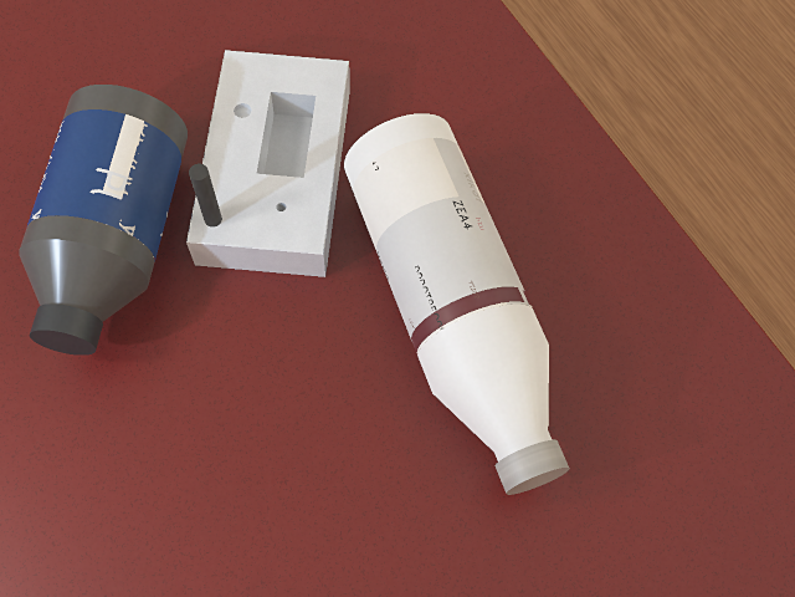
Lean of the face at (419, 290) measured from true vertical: 42 degrees
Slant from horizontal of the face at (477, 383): 40 degrees
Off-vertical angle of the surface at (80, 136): 72 degrees
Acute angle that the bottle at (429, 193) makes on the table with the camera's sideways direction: 70 degrees
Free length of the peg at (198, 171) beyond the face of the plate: 4.4cm
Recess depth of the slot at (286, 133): 2.0cm
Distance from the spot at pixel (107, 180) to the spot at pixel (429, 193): 15.0cm
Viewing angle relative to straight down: 24 degrees
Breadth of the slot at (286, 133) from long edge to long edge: 2.4cm
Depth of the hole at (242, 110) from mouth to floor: 0.4cm
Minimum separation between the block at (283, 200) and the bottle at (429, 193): 0.5cm
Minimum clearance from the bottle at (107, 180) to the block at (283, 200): 1.0cm
